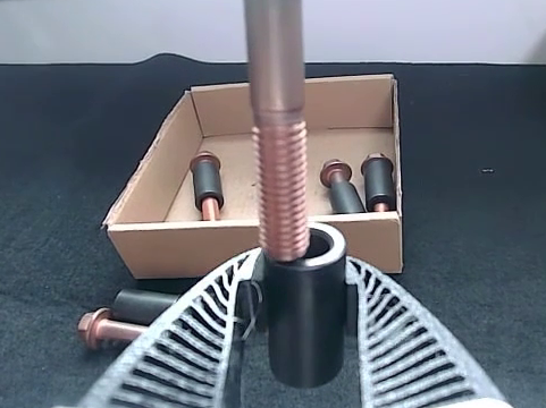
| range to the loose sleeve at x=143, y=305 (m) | 0.26 |
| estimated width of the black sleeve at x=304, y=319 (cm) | 2 |
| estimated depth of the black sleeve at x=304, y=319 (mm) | 116 |
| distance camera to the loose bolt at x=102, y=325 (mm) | 264 |
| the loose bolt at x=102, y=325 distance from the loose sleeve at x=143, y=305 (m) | 0.02 |
